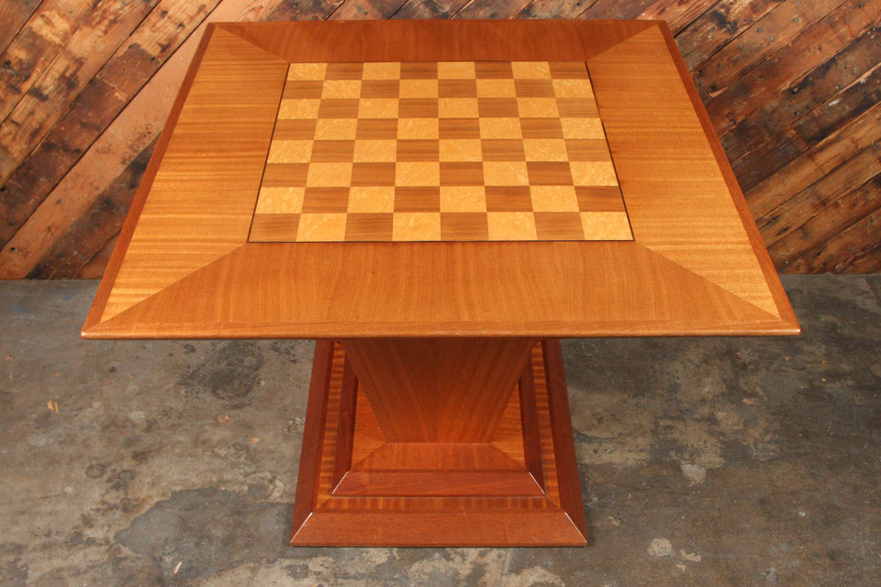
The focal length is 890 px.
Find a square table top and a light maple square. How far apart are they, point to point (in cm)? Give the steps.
Square table top: at (437, 190), depth ≈ 111.2 cm
Light maple square: at (553, 198), depth ≈ 110.5 cm
Difference in the image plane ≈ 14.5 cm
Depth difference = 111.2 − 110.5 = 0.7 cm
Distance = √(difference in the image plane² + depth difference²) = √(14.5² + 0.7²) = 14.5 cm
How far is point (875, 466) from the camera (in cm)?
153.4
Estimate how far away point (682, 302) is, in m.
0.98
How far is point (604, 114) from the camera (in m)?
1.24
